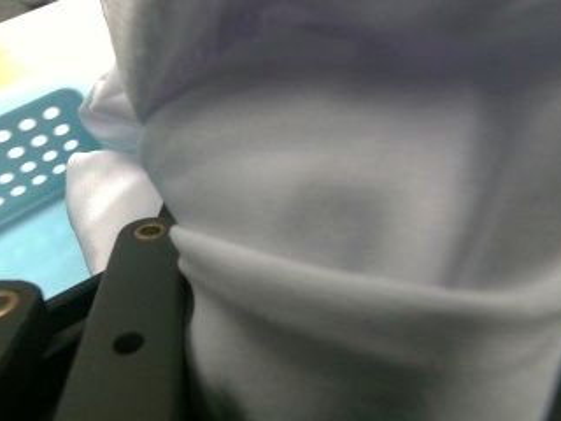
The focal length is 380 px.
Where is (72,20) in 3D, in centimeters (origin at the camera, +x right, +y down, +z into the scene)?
(-21.5, -19.7, 37.5)

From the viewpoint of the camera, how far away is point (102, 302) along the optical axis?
0.198 feet

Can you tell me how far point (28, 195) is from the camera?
243 millimetres

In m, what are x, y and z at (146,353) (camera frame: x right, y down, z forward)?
(-0.019, 0.020, 0.052)

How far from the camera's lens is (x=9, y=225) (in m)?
0.241

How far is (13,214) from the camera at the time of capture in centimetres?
24.3

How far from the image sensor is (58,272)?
0.226 metres

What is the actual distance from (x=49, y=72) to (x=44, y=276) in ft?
0.714

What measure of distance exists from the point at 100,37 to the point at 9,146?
205 mm

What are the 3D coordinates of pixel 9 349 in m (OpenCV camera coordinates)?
(-0.039, 0.020, 0.051)

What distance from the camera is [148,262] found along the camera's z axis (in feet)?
0.233

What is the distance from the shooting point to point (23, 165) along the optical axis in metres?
0.229

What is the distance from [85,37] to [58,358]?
39.8cm

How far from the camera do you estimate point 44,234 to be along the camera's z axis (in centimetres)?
24.0

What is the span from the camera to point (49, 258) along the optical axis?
0.758 ft
